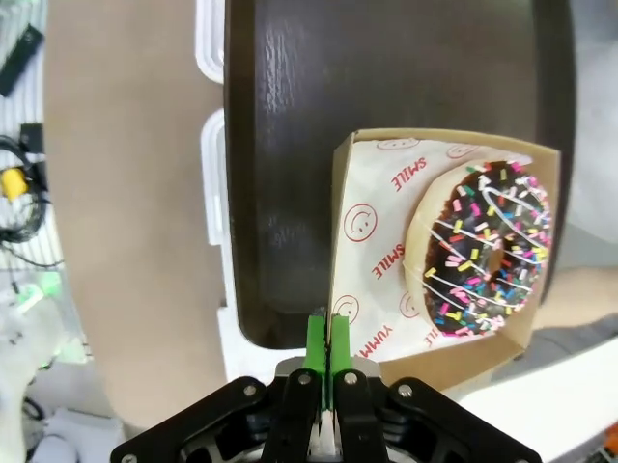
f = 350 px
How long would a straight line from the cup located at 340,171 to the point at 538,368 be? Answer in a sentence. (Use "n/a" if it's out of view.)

n/a

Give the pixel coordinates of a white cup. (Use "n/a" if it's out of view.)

n/a

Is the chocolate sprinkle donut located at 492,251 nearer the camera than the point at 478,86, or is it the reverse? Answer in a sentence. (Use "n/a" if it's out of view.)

The chocolate sprinkle donut located at 492,251 is nearer the lens.

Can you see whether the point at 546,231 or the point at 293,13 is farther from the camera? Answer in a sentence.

My answer is the point at 293,13.

